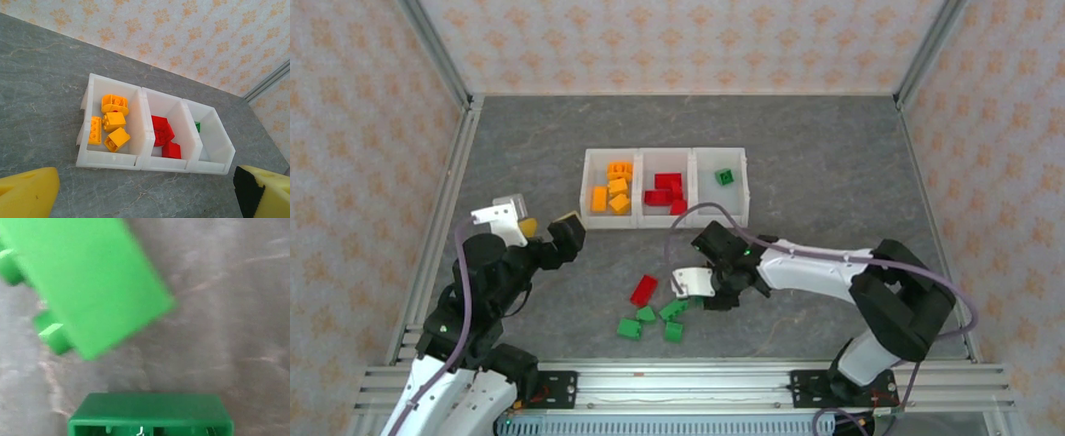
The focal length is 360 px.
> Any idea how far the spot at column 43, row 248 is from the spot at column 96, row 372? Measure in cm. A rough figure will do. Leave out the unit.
4
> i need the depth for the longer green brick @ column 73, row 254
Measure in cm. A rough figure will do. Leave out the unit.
6
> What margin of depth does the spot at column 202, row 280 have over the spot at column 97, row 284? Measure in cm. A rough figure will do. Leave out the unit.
3
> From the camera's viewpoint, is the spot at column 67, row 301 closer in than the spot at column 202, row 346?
yep
